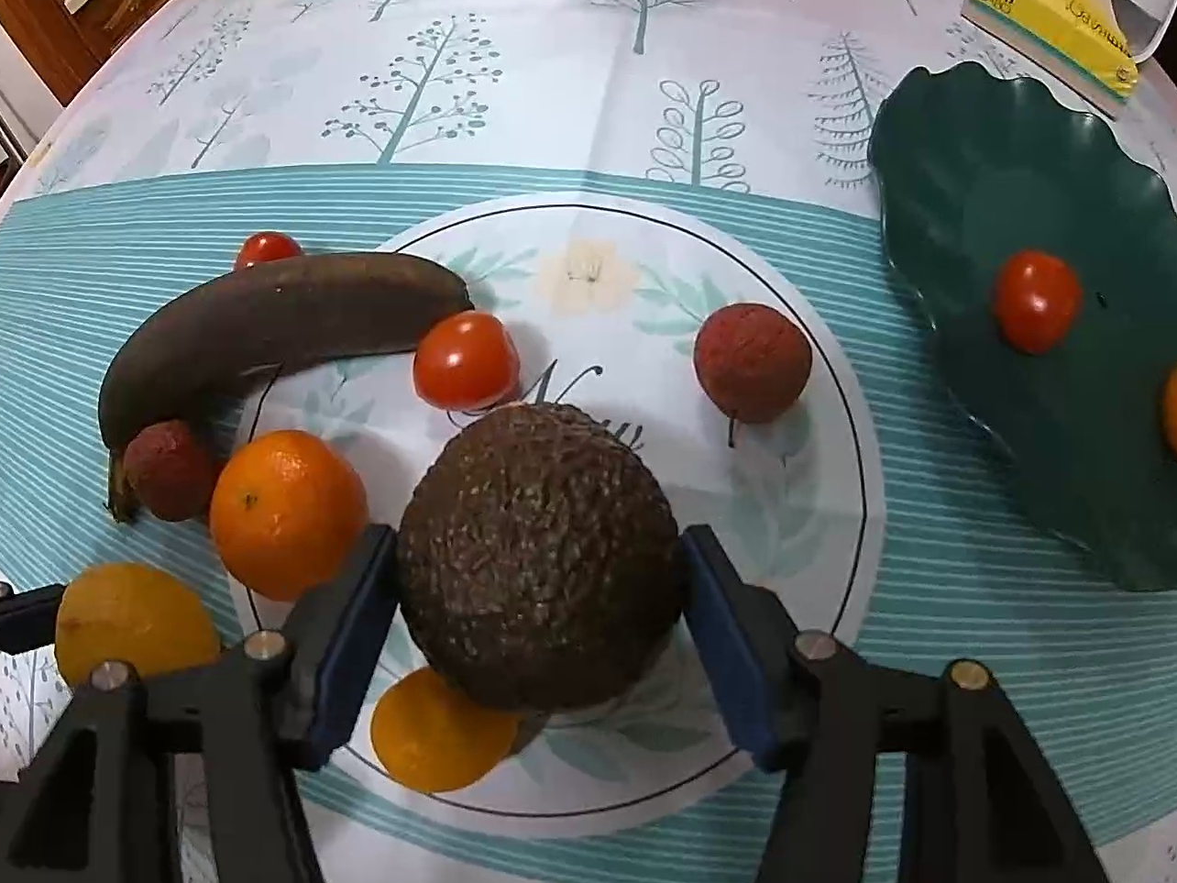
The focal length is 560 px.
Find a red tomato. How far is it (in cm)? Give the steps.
Position in the image: (467, 363)
Endpoints: (413, 360), (518, 360)
Apparent span = 518 - 413 = 105 px
Real span ~ 2.8 cm
Depth = focal length * real span / apparent span = 560 * 2.8 / 105 = 14.9 cm
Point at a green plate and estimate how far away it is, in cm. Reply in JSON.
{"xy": [986, 172], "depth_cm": 16.9}
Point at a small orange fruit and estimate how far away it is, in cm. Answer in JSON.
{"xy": [289, 508], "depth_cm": 12.2}
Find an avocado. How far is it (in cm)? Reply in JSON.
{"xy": [538, 561], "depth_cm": 9.1}
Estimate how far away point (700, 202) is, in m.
0.184
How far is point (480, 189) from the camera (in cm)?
20.0
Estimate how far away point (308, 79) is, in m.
0.257
